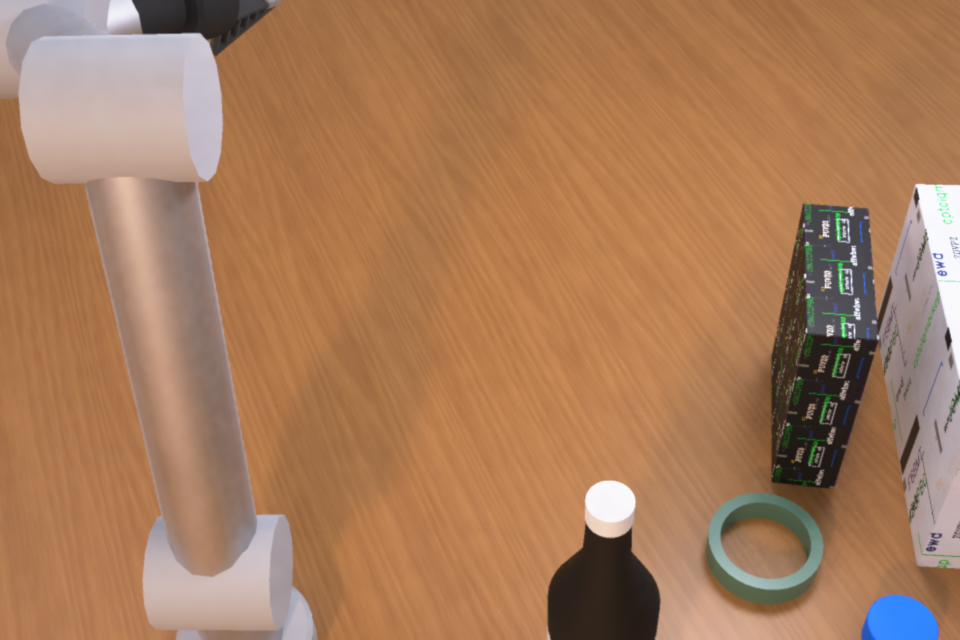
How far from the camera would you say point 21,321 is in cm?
127.9

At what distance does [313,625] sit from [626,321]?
17.89 inches

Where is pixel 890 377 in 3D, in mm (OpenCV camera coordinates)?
(390, 55, 1156)

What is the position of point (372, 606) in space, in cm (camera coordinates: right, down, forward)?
(-9.1, 24.4, 103.4)

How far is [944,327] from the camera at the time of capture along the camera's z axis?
0.986m

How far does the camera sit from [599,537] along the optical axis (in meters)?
0.745

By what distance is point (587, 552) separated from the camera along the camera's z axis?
0.766 meters

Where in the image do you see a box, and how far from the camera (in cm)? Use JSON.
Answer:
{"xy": [822, 345], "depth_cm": 96.1}

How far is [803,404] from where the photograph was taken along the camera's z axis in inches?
40.02

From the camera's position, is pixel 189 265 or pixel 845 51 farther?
pixel 845 51

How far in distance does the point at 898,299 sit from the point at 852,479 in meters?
0.176

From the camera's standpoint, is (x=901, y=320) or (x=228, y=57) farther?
(x=228, y=57)

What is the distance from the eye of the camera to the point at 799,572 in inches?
39.86

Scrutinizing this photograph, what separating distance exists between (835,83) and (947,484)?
0.687m

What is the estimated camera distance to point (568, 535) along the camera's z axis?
42.28 inches

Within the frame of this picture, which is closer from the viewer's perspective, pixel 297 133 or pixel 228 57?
pixel 297 133

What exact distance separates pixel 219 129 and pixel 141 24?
0.302 m

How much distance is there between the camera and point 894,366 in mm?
1143
